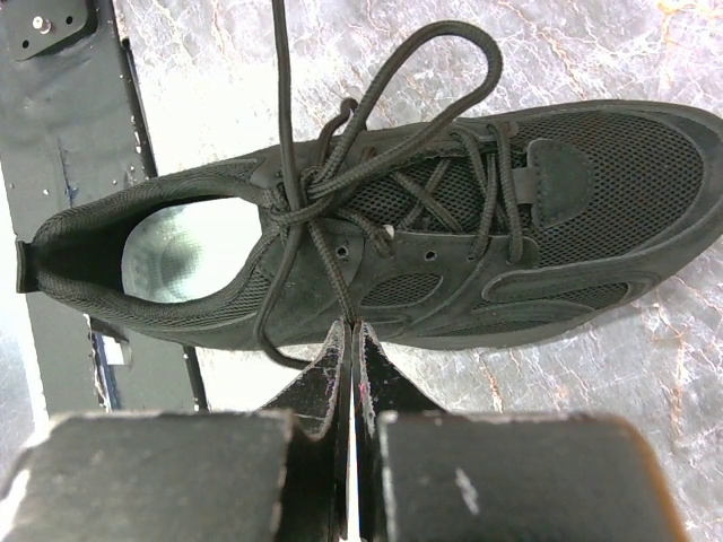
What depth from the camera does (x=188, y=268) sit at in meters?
0.21

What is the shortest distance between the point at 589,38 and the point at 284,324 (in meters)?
0.21

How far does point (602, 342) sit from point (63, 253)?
240mm

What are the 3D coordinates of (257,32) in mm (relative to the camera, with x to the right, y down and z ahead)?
(-63, -149, 271)

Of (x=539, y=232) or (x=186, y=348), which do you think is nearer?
(x=539, y=232)

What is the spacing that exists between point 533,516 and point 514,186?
0.14 meters

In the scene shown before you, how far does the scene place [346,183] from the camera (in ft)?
0.45

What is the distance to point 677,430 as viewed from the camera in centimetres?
20.2

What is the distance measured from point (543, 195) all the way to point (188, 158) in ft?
0.72

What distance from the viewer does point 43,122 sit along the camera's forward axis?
0.31 m

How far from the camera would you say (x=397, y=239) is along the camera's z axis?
14.5 cm

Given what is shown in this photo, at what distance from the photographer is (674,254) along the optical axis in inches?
6.31

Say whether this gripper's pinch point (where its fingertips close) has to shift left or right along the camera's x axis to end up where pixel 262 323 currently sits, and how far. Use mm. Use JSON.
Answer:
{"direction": "left", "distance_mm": 35}

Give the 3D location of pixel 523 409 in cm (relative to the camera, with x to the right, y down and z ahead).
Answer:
(8.2, 6.9, 22.0)

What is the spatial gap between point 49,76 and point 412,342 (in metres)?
0.32

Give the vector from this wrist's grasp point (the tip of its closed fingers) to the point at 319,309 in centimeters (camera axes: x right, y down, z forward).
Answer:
(-1.3, -0.7, 1.3)

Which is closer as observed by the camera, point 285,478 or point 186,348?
point 285,478

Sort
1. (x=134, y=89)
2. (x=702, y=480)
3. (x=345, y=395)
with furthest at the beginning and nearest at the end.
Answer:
(x=134, y=89)
(x=702, y=480)
(x=345, y=395)

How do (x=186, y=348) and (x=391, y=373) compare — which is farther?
(x=186, y=348)

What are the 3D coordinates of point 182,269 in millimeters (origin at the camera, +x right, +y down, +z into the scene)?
(-87, -1, 216)

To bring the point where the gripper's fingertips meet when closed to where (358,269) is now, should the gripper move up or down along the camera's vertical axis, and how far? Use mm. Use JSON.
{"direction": "up", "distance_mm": 22}

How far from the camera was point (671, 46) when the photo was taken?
0.689ft

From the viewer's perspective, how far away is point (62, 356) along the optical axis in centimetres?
29.4

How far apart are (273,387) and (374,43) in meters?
0.21

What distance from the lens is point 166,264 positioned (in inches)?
8.57

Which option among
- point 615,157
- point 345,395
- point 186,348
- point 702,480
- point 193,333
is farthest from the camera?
point 186,348

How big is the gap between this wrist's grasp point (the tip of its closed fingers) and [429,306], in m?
0.04
